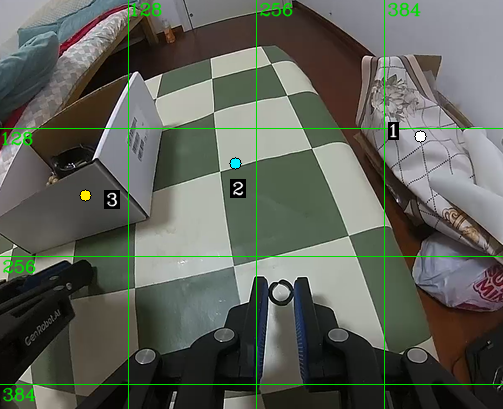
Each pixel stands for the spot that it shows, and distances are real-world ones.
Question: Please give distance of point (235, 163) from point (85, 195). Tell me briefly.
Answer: The estimated distance from point (85, 195) to point (235, 163) is 12.0 centimeters.

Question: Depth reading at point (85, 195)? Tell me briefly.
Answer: From the lens, point (85, 195) is about 15.7 centimeters away.

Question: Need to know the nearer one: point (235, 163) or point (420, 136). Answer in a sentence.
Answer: Out of point (235, 163) and point (420, 136), closest to the camera is point (235, 163).

